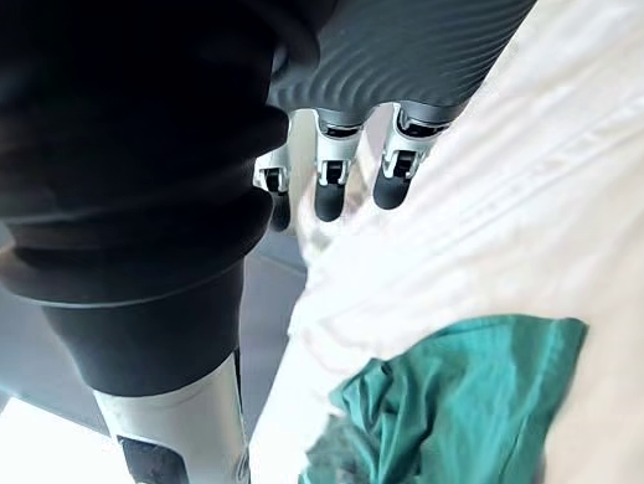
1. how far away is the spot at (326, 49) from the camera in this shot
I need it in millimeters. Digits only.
82
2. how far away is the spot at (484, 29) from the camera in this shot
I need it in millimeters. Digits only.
84
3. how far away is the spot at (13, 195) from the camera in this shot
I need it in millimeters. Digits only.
47
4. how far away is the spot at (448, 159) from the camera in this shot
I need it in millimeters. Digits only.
530
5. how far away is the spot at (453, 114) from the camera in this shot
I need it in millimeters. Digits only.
123
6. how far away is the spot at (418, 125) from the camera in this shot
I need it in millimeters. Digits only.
134
